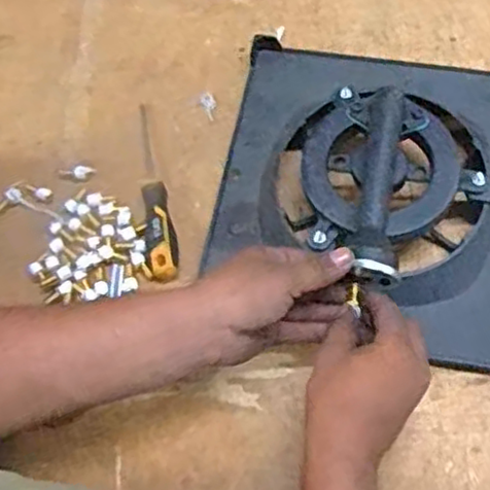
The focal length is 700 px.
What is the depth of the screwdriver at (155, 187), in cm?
66.2
